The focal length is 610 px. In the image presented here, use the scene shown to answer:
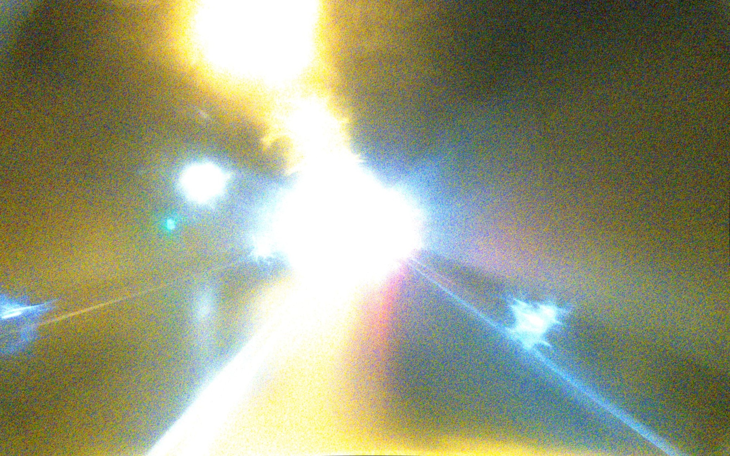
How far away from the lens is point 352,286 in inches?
1047

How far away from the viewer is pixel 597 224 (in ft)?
33.3

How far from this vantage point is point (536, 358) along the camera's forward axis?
7289 millimetres

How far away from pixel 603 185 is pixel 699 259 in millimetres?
2905

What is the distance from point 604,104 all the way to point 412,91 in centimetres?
867

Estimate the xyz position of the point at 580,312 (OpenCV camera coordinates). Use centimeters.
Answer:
(321, 129, 939)

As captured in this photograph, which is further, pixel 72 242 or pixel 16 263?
pixel 72 242

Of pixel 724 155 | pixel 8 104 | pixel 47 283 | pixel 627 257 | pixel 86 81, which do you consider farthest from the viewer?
pixel 86 81

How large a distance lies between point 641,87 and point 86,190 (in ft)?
40.6

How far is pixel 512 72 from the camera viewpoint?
13363mm

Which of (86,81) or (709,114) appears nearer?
(709,114)

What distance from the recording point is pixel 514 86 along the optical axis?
13813mm

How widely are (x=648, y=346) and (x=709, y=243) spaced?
132 centimetres

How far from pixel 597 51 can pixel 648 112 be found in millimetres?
1523

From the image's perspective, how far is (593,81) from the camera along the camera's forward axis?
9.94 m

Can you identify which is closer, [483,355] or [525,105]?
[483,355]

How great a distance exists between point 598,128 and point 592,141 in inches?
8.4

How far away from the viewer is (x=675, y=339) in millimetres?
7051

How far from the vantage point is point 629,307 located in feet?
28.5

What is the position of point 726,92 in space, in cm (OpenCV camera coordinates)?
(377, -134, 653)

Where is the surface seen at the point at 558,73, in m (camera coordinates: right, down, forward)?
(3.37, -2.58, 11.05)

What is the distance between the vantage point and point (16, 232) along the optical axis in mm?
11693

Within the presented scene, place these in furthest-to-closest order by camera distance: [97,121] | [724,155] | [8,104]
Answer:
[97,121], [8,104], [724,155]
